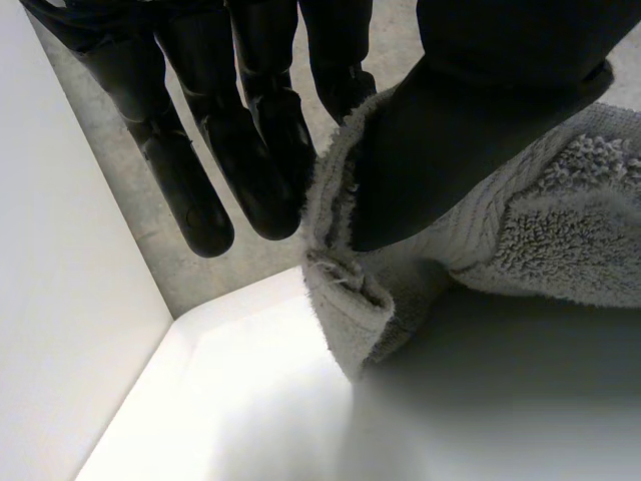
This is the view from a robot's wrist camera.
sensor-to-point <296, 241> distance - 65 centimetres.
point <205, 401> range from camera - 35 centimetres.
point <44, 294> to point <205, 401> straight line - 18 centimetres.
measured depth of point <24, 250> - 36 centimetres.
